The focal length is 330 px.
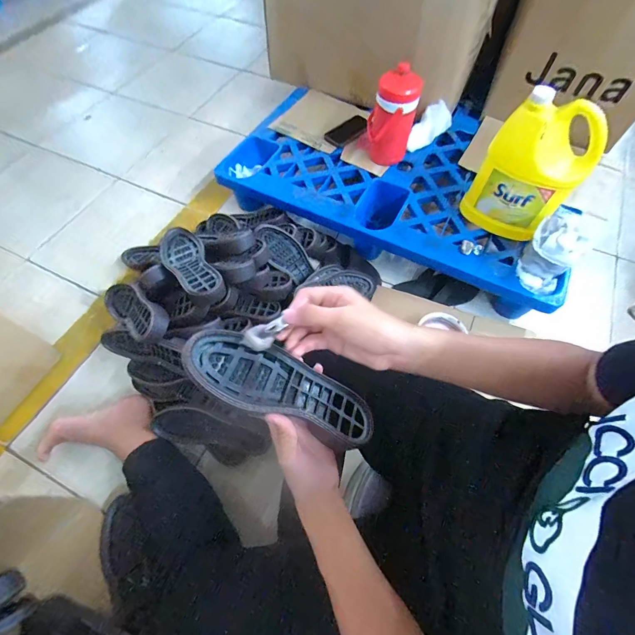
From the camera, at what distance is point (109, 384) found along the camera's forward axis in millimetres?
788

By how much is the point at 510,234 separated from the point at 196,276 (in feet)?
2.500

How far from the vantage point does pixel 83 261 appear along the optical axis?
1.006 metres

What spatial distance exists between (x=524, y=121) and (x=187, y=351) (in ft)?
2.459

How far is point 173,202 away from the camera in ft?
3.720

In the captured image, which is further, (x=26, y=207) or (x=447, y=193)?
(x=26, y=207)

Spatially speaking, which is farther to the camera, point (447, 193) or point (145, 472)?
point (447, 193)

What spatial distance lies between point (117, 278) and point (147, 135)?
709 millimetres

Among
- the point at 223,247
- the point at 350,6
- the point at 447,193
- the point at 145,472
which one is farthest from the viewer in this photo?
the point at 350,6

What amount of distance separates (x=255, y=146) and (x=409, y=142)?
490 millimetres

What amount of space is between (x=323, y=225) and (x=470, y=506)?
73.8cm

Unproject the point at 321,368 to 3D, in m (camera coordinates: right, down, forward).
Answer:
(0.005, 0.069, 0.443)

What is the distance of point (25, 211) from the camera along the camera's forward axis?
3.726 feet

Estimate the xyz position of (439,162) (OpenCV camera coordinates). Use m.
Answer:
(0.379, -0.480, 1.030)

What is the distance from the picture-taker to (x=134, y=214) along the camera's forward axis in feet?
3.656

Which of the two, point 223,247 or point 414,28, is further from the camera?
point 414,28

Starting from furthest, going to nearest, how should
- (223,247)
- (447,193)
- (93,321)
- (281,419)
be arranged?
(447,193), (93,321), (223,247), (281,419)

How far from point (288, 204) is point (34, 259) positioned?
0.794 metres

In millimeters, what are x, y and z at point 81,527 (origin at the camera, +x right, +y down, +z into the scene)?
(-507, 452, 714)

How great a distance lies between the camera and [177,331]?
0.711 meters

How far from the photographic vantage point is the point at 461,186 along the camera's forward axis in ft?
3.151

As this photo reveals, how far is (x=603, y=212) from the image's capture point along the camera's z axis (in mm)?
907

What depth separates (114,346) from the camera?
2.444ft
